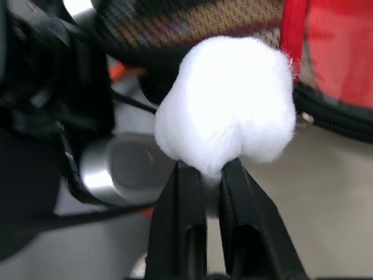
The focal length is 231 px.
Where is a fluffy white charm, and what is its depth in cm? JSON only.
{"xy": [227, 99], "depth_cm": 7.6}
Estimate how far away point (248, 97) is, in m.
0.077
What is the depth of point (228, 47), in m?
0.083
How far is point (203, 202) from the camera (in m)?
0.064
